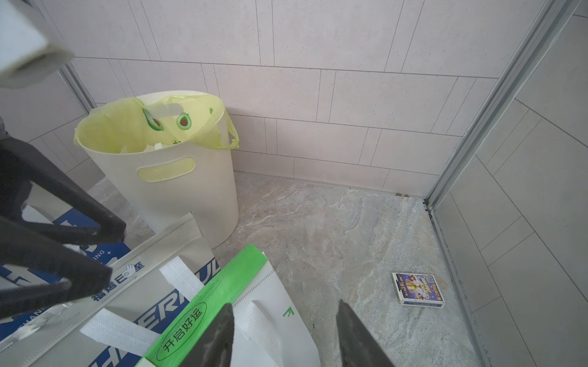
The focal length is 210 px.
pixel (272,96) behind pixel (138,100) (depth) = 106 mm
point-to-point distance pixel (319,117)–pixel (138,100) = 454 mm
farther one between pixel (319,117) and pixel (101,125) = Pixel (319,117)
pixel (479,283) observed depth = 405 mm
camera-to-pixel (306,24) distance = 466 mm
